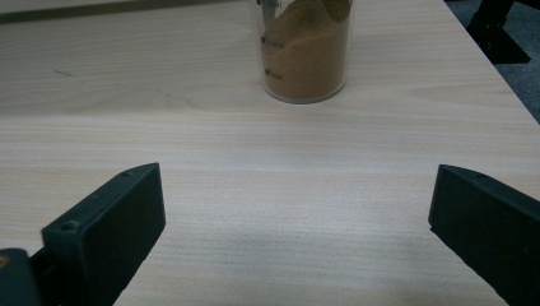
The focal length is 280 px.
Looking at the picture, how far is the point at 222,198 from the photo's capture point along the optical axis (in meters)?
0.16

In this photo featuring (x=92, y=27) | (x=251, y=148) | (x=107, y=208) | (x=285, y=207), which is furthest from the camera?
(x=92, y=27)

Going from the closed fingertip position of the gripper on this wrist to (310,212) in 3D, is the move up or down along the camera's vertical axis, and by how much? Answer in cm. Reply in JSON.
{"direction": "down", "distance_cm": 2.6}

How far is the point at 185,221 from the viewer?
0.507 feet

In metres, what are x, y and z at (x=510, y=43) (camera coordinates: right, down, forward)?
(1.223, -0.553, 1.400)

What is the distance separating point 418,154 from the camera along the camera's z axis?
0.17 m

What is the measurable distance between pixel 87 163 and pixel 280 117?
0.14 m

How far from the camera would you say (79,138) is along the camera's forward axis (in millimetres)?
212

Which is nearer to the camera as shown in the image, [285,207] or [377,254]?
[377,254]

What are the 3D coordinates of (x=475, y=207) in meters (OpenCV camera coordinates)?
(0.055, 0.015, 0.073)

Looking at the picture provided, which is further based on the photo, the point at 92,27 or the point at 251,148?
the point at 92,27

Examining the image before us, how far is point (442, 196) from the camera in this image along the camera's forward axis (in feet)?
0.28

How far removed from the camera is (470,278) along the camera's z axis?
4.75 inches

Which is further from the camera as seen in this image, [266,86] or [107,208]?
[266,86]

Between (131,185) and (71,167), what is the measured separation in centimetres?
15.6

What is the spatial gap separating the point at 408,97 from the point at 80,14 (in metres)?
0.46

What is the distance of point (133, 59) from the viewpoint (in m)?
0.29

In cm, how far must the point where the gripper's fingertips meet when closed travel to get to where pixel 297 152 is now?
6.8

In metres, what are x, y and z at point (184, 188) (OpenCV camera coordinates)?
(-0.052, 0.022, 0.170)

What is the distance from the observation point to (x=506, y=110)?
0.606 feet

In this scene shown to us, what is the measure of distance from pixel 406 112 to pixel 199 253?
0.16m

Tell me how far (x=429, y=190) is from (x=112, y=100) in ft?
0.83

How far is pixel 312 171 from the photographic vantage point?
6.61 inches

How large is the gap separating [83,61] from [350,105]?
0.939 ft

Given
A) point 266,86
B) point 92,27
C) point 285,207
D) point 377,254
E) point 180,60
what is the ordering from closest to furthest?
point 377,254 < point 285,207 < point 266,86 < point 180,60 < point 92,27

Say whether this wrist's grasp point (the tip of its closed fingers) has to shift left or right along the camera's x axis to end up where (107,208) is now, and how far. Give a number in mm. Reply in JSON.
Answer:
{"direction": "left", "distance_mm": 47}

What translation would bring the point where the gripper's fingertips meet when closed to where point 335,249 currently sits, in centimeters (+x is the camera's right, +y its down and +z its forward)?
(2.3, 4.1, 2.3)
